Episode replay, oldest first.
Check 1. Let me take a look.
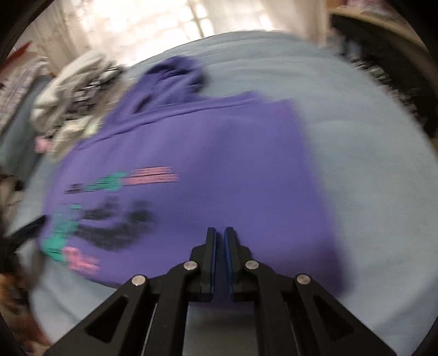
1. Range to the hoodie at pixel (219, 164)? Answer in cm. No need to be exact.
15 cm
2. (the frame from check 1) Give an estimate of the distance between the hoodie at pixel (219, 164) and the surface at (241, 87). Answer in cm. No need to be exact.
23 cm
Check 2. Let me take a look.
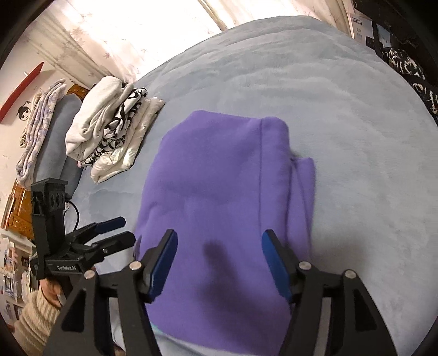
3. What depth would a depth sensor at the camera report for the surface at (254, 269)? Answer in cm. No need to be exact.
14 cm
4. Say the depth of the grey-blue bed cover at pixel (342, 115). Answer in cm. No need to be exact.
21 cm
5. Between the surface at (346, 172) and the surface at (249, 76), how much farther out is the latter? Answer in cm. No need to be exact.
19 cm
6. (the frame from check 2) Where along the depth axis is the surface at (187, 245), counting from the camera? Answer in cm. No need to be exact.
16 cm
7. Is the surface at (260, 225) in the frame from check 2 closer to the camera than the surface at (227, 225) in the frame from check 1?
Nope
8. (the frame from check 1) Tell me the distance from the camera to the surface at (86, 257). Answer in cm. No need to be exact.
12 cm
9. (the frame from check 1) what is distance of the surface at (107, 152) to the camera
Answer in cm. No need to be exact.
20 cm
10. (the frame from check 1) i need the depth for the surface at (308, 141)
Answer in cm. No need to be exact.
18 cm
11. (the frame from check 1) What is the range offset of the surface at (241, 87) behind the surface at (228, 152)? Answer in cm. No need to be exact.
13 cm
